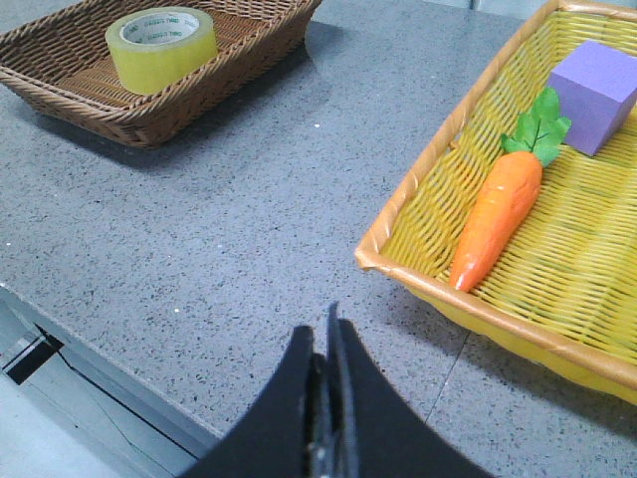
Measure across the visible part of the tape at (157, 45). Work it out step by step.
Real size ≈ 10.5 cm
Edges: (114, 62), (213, 30)
Apparent size = √((213 - 114)² + (62 - 30)²) = 104 px
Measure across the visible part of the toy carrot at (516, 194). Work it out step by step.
Real size ≈ 3.8 cm
Edges: (485, 179), (534, 203)
Apparent size = √((534 - 485)² + (203 - 179)²) = 55 px
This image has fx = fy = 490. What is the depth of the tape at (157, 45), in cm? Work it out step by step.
Distance from the camera = focal length · real size / apparent size = 490 · 10.5 / 104 = 49.5 cm
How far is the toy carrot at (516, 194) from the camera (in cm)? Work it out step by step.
Distance from the camera = focal length · real size / apparent size = 490 · 3.8 / 55 = 33.9 cm
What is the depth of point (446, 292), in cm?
25.5
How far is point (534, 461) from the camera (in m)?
0.26
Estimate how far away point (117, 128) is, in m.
0.43
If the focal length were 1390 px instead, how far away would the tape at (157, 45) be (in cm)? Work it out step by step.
Distance from the camera = focal length · real size / apparent size = 1390 · 10.5 / 104 = 140.3 cm
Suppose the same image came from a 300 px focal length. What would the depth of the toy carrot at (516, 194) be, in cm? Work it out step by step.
Distance from the camera = focal length · real size / apparent size = 300 · 3.8 / 55 = 20.7 cm
